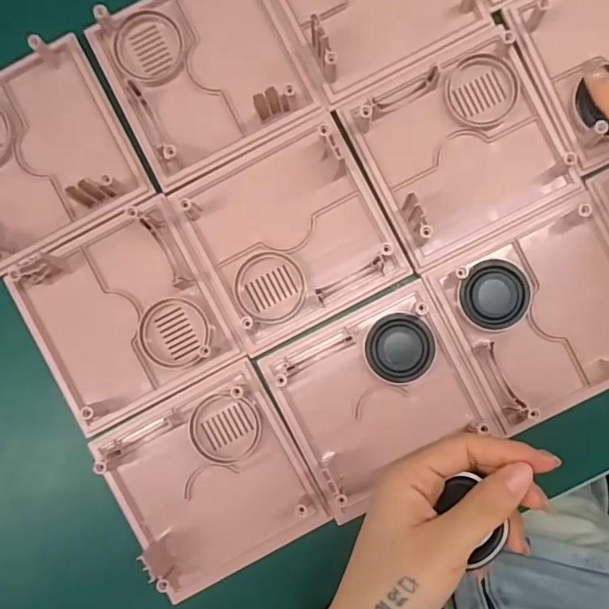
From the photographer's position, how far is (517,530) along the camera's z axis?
0.236 m

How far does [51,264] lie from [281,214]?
0.440 feet

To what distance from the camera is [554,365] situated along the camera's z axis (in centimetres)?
29.1

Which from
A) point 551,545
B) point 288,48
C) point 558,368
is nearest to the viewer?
point 558,368

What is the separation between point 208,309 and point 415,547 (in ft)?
0.570

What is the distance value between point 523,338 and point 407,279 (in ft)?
0.249

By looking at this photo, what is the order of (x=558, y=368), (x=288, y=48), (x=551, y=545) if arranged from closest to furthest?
1. (x=558, y=368)
2. (x=288, y=48)
3. (x=551, y=545)

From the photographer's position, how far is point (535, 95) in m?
0.305

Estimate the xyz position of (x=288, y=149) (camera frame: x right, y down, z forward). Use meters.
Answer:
(-0.009, -0.089, 0.315)

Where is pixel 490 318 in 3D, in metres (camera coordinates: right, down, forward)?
(0.108, 0.009, 0.294)

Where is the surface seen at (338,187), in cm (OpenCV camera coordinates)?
(2.1, -6.7, 31.1)

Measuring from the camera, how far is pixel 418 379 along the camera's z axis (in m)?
0.295

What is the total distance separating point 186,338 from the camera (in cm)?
31.3

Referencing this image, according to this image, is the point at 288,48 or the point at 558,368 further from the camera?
the point at 288,48

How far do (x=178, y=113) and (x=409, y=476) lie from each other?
244mm

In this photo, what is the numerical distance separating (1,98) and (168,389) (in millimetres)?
199

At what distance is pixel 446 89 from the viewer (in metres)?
0.307

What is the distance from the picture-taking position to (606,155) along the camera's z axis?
296mm

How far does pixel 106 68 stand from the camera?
330 millimetres

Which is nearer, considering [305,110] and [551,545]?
[305,110]

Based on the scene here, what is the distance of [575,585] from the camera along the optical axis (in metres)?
0.368

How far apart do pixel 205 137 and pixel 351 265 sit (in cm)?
11.5

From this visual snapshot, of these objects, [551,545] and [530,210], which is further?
[551,545]
